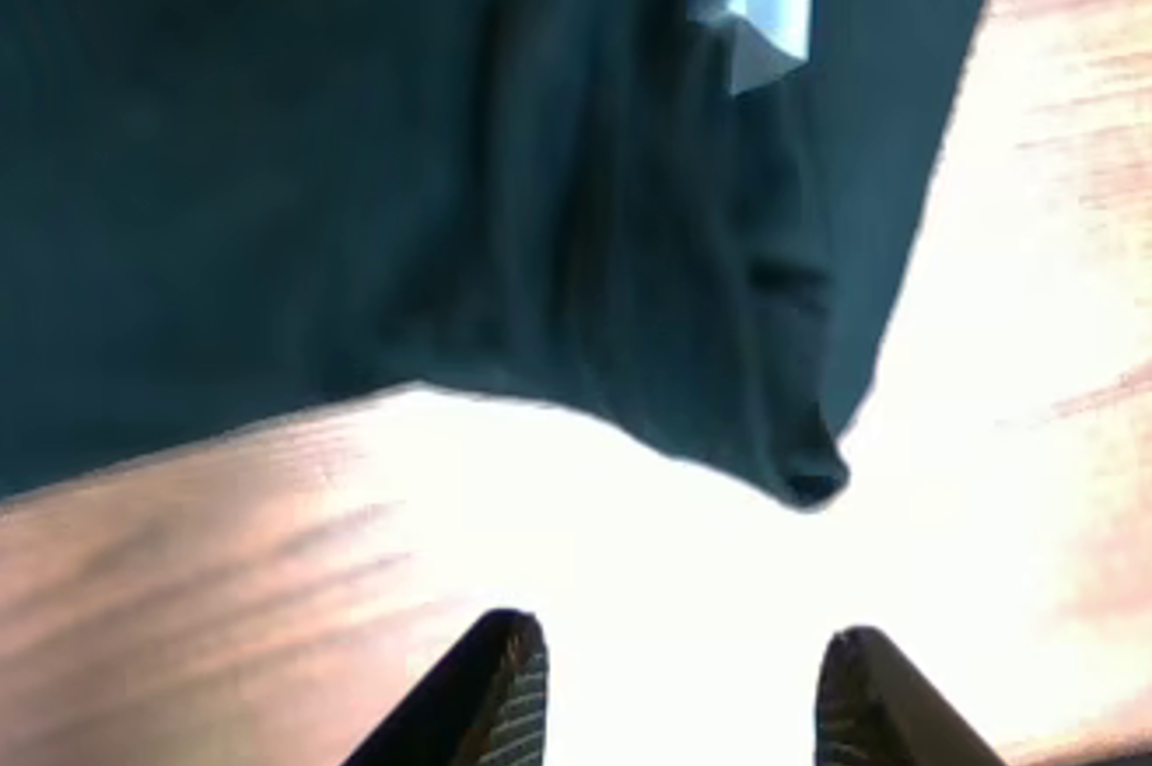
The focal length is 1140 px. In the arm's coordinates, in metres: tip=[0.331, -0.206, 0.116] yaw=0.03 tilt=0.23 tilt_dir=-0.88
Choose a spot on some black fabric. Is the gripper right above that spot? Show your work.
Black fabric: pixel (152, 110)
Where the gripper would land: (583, 47)
Gap right in the image ≈ -0.072 m
Gap up in the image ≈ -0.009 m
Image right, in the arm's axes = (cos(yaw), sin(yaw)) = (cos(0.03), sin(0.03)) = (1.000, 0.030)
Image up, in the arm's axes = (-sin(yaw), cos(yaw)) = (-0.030, 1.000)
Move = gap right * image right + gap up * image up = -0.072 * (1.000, 0.030) + (-0.009) * (-0.030, 1.000) = (-0.072, -0.011) m
New position = tip + move = (0.331, -0.206) + (-0.072, -0.011) = (0.259, -0.217) m
Length of the move = sqrt((-0.072)^2 + (-0.011)^2) = 0.073 m
Lined up (within 0.02 m)? 0.073 >= 0.02, so no
